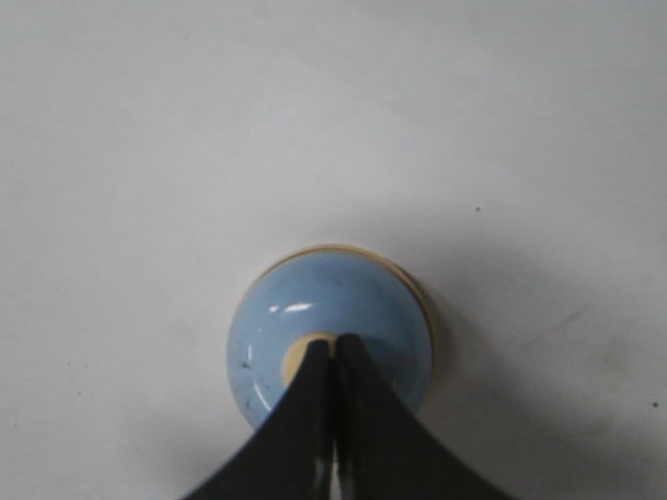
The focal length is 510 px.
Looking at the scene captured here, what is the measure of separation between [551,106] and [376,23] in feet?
0.210

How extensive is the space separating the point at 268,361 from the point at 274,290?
1.9 cm

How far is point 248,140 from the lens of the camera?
0.174m

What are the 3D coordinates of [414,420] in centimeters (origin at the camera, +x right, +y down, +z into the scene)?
(1.3, 2.8, 8.0)

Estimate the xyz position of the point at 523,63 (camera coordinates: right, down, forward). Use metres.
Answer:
(0.063, -0.057, 0.170)

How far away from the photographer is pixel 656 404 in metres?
0.162

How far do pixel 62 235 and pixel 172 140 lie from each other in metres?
0.050

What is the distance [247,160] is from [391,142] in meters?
0.049

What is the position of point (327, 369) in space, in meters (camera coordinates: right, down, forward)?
(0.000, 0.025, 0.097)

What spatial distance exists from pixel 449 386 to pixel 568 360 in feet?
0.126

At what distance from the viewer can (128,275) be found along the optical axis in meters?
0.174

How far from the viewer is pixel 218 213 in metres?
0.174

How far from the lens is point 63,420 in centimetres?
17.4

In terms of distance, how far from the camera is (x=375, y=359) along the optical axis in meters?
0.133

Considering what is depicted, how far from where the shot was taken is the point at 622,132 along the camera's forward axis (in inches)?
6.57

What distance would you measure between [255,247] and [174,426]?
2.57 inches

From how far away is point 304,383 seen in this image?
0.091 metres

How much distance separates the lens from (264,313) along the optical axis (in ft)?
0.451
